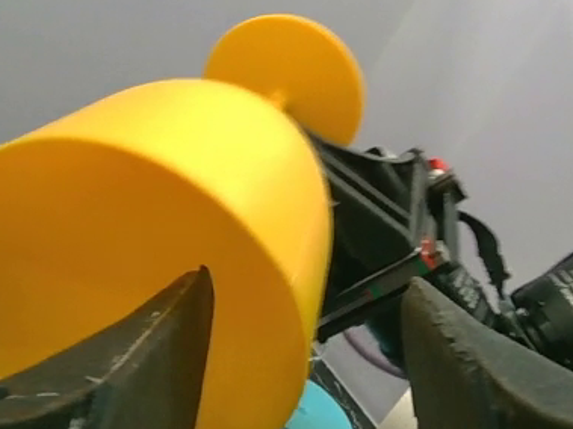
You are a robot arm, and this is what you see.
What distance is the bowl @ [141, 249] from the camera at?
A: 6.1 cm B: 12.3 cm
Answer: B
Let me know the depth of the spot at pixel [354, 266].
A: 24.1 cm B: 43.2 cm
Answer: A
Depth to the spot at pixel [259, 324], please.
A: 24.2 cm B: 3.1 cm C: 6.2 cm D: 12.3 cm
Answer: D
